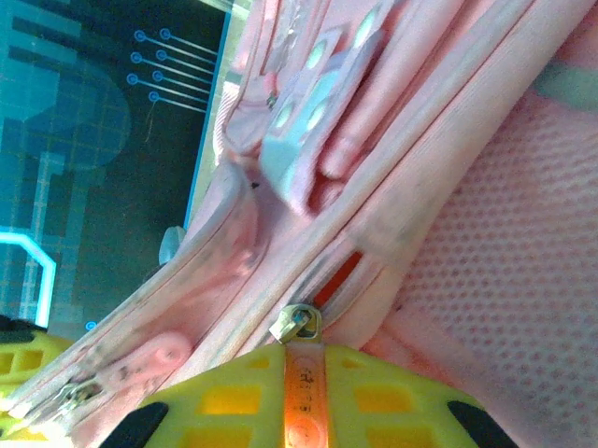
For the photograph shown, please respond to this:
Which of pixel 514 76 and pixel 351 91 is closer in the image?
pixel 514 76

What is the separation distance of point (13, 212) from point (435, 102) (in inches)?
28.60

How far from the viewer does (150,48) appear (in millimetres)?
640

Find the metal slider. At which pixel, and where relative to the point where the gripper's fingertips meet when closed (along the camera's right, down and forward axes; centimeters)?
(297,323), offset (-0.2, -1.1, -0.5)

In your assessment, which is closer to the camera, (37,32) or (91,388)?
(91,388)

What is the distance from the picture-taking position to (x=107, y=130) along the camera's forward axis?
0.64 m

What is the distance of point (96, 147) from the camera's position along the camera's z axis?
2.091ft

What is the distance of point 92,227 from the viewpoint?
66.7 centimetres

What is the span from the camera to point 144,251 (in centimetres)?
71.8

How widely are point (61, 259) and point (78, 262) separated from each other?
27 millimetres

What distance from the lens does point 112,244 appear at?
688mm

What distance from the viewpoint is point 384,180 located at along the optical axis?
8.9 cm

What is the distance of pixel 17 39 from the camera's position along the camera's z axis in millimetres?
555

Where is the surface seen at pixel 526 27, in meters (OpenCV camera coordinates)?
(0.055, -0.049, 0.088)

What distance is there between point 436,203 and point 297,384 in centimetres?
5.4

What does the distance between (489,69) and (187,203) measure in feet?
2.31

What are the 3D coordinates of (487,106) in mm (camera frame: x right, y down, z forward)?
(45, -29, 88)

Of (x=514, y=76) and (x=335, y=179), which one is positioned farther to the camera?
(x=335, y=179)
